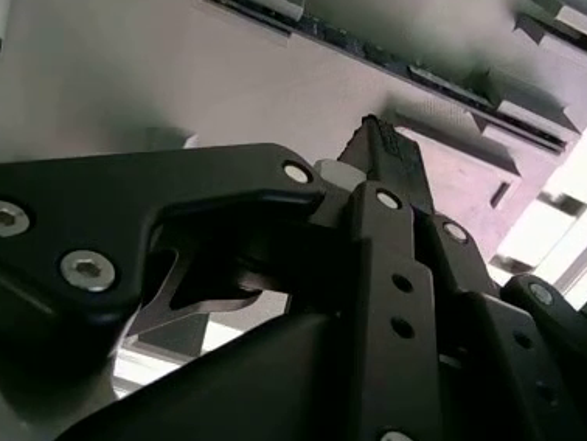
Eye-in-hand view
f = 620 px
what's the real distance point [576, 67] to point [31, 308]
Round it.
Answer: The segment joining point [576, 67] and point [31, 308] has a length of 0.21 metres.
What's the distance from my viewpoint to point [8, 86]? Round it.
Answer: Measured from the camera, point [8, 86] is 0.24 metres away.
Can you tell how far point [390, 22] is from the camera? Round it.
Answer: The depth of point [390, 22] is 0.22 metres.
